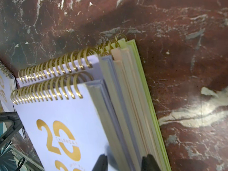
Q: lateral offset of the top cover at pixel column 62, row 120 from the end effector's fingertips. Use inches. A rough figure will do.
2 in to the left.
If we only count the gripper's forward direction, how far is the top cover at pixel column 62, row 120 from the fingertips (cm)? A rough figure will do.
3 cm.
